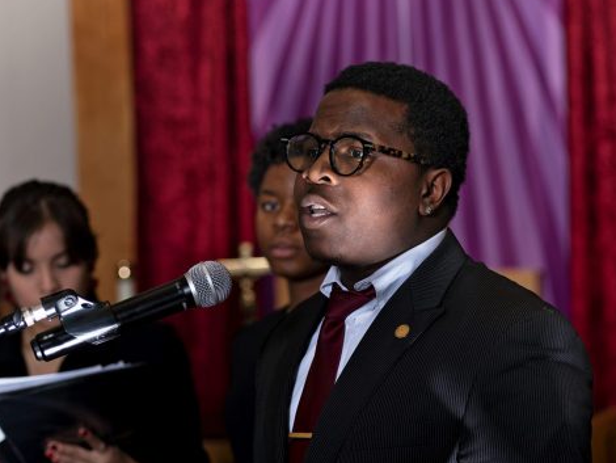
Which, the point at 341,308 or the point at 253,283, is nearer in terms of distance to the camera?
the point at 341,308

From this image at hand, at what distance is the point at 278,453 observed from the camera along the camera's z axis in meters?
2.26

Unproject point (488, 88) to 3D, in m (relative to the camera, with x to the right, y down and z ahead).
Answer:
(0.70, -0.55, 5.21)

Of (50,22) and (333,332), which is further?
(50,22)

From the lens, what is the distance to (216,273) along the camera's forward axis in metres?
1.99

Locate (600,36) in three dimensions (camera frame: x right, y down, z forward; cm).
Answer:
(110, -74, 506)

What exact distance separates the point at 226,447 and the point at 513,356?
2.38m

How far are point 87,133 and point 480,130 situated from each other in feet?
5.01

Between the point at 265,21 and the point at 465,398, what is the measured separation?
344cm

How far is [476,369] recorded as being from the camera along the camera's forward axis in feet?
6.74

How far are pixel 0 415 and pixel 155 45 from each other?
2852mm

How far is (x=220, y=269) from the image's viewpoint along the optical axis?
2.01 metres

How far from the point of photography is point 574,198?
16.7 feet

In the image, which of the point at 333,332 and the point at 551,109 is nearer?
the point at 333,332

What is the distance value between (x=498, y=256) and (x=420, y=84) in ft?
9.88

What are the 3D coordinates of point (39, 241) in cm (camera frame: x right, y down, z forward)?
(-63, 2, 320)

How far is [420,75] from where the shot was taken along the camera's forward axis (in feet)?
7.66

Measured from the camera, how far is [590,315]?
16.7ft

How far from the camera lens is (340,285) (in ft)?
7.65

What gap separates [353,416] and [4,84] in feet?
11.9

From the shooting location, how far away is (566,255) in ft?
17.1
